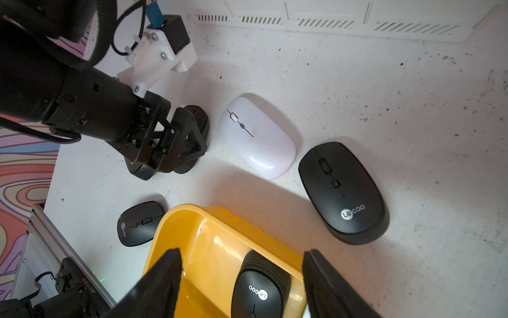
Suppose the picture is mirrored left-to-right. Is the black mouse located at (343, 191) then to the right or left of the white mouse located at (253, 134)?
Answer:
left
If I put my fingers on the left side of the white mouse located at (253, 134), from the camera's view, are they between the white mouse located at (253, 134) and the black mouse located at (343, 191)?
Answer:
no
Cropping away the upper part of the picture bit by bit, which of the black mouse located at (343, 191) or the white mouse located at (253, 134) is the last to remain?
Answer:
the black mouse
